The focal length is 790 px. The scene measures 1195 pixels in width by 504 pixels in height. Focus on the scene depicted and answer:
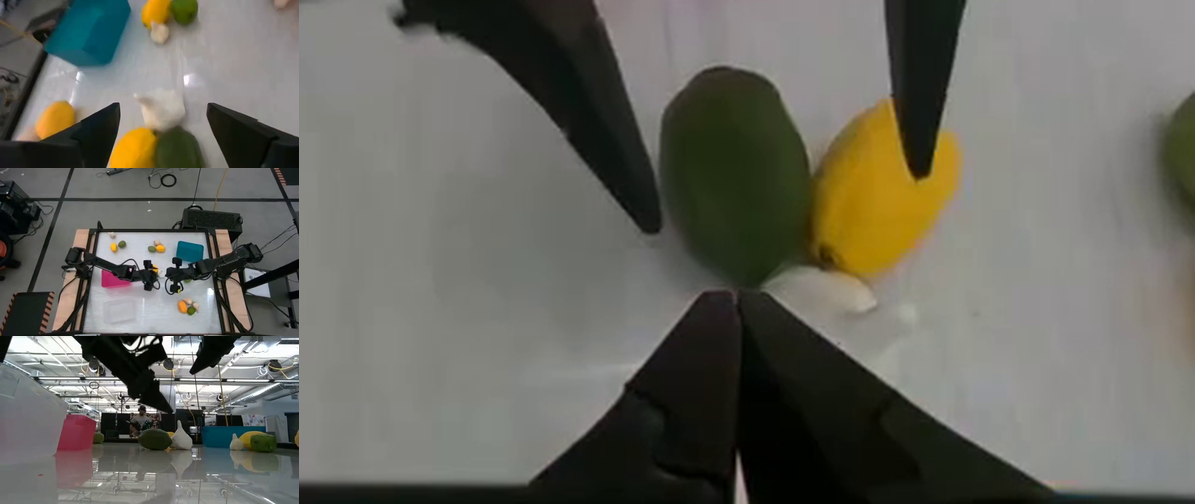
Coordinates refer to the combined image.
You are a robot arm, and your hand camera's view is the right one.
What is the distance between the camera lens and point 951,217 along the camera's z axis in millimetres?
315

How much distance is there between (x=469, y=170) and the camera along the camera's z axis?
27.6 centimetres

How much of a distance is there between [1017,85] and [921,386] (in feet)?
0.455

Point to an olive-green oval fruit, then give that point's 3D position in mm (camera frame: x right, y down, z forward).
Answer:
(734,174), at (-5, -25, 252)

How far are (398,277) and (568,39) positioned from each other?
135mm

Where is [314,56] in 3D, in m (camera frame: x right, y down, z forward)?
(-0.163, -0.073, 0.274)

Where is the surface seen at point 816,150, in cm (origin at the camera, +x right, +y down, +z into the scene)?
(2.7, -4.0, 31.0)

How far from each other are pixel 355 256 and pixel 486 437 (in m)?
0.077

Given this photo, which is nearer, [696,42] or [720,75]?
[720,75]

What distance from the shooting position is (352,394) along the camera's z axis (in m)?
0.247

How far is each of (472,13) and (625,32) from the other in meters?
0.158

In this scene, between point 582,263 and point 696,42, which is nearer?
point 582,263

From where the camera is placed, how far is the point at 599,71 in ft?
0.590

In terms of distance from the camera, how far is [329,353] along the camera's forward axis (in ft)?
0.815

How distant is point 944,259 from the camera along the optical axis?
0.309m

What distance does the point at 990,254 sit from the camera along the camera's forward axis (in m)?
0.314

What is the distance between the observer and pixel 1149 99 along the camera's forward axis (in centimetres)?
35.3

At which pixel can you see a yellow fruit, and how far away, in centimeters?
(875, 198), 26.3 centimeters

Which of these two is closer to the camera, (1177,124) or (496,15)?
(496,15)
